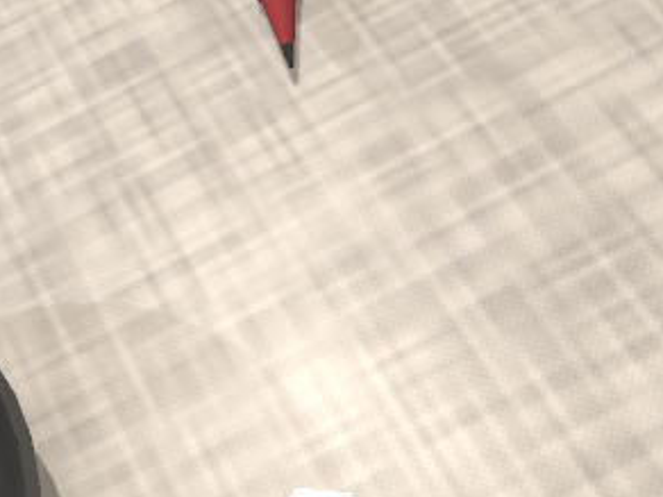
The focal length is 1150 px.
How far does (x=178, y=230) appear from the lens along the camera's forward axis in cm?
28.0

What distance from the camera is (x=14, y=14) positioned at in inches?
12.64

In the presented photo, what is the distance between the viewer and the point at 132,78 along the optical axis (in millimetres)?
305

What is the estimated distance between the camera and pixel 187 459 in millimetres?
250

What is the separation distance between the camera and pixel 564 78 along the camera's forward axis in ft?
0.956

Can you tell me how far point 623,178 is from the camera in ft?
0.905
